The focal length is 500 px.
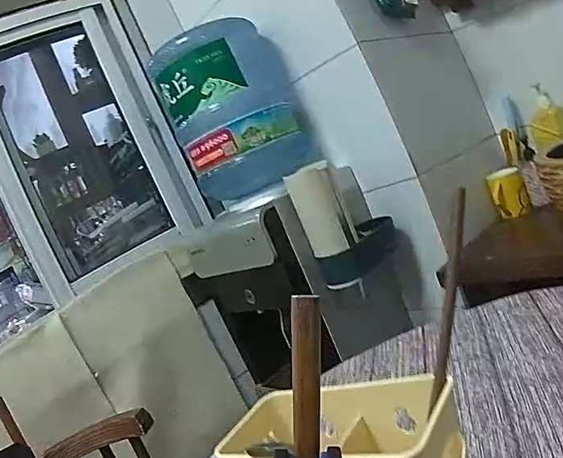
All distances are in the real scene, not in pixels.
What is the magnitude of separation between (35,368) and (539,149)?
3.937 ft

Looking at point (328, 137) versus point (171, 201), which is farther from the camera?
point (171, 201)

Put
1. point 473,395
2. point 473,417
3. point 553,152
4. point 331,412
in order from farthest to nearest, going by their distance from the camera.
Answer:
point 553,152
point 473,395
point 473,417
point 331,412

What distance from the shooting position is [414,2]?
0.973 metres

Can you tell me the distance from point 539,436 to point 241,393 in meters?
0.918

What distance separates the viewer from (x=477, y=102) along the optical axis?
1.165 m

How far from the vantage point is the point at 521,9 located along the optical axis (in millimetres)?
1011

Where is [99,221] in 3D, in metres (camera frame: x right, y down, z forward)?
(-0.435, -0.032, 1.148)

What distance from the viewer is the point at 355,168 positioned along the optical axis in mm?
1070

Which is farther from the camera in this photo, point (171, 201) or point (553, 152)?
point (171, 201)

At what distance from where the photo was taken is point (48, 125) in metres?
1.114

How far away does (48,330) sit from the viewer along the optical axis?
95.9cm

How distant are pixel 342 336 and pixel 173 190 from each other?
55.8 centimetres

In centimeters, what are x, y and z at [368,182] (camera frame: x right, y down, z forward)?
(18.4, -10.3, 106.0)

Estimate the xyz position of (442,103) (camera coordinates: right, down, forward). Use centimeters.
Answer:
(35.7, -29.6, 107.1)

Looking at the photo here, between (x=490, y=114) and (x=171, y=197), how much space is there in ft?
2.720

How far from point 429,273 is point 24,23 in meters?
1.134

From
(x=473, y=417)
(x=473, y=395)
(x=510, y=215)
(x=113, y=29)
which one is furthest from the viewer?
(x=113, y=29)

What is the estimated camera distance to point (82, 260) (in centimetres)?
109.5

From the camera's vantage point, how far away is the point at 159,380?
107.0 cm

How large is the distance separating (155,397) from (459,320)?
0.714 metres

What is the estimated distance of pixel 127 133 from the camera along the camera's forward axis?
4.035ft

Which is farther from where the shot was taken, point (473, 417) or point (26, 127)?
point (26, 127)
